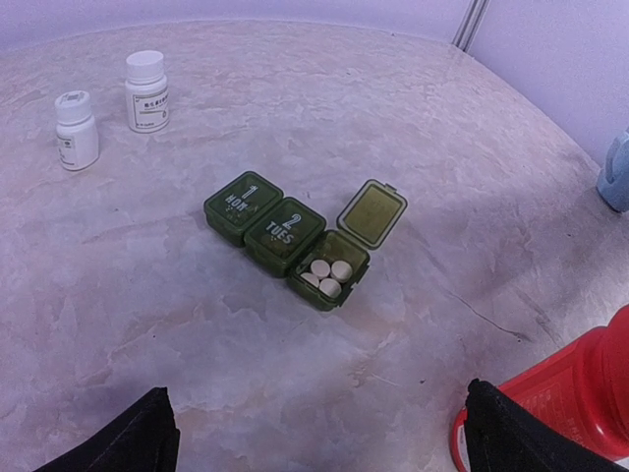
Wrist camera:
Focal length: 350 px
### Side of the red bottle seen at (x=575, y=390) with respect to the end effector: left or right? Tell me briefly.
Right.

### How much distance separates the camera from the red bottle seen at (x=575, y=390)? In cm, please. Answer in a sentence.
Its depth is about 8.4 cm.

